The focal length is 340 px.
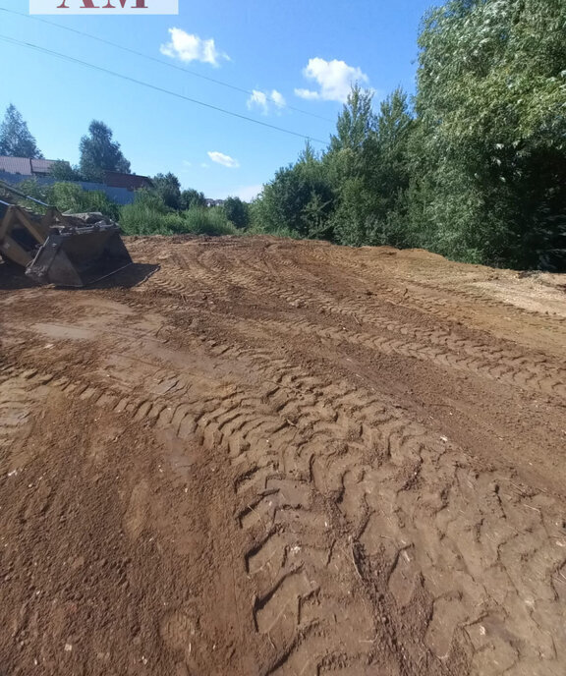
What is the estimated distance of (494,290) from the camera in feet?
23.7

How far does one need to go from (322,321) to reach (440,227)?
337 inches

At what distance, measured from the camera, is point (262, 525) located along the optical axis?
7.73ft

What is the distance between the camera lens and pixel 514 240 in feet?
33.6

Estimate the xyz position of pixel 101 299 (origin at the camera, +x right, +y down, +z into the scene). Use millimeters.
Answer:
(-3469, -743, 6410)

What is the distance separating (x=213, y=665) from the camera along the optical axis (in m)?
1.74

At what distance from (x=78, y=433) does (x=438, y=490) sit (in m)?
3.18

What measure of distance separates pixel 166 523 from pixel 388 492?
1655 millimetres

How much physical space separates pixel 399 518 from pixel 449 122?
9465 millimetres

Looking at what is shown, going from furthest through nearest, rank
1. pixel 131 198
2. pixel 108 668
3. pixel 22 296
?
pixel 131 198 > pixel 22 296 > pixel 108 668

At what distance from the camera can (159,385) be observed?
3754 millimetres

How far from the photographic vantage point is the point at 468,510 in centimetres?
245

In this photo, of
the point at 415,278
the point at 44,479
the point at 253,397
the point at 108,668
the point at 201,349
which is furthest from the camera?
the point at 415,278

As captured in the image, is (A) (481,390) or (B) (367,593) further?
(A) (481,390)

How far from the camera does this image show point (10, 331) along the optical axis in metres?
5.14

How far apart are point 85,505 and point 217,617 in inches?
51.8

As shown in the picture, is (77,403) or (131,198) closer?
(77,403)

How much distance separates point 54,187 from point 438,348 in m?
25.1

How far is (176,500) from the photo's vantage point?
8.39 ft

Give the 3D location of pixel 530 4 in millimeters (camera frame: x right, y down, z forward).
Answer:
(5028, -6787, 6816)

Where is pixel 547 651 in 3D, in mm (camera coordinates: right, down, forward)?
(1392, 1650, 1761)

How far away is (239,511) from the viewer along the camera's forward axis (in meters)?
2.45

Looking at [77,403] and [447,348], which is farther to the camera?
[447,348]
